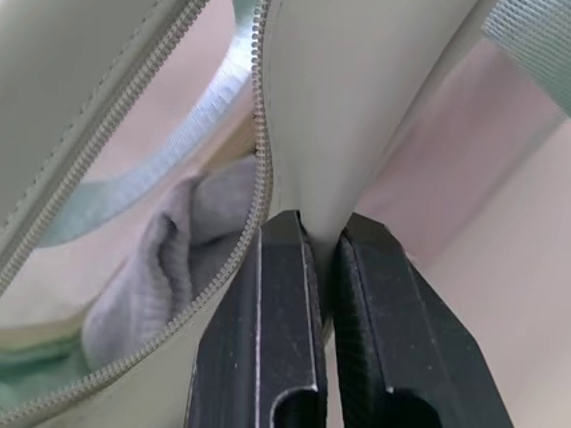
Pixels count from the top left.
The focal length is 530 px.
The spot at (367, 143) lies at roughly 8 centimeters from the camera.
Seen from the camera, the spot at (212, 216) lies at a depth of 18 centimeters.
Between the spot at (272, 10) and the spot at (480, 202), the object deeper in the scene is the spot at (480, 202).
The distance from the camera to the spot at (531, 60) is 11 centimeters.
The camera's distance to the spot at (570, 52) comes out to 11 centimeters.
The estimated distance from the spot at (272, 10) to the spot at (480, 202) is 15 centimeters.
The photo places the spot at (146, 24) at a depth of 9 centimeters.
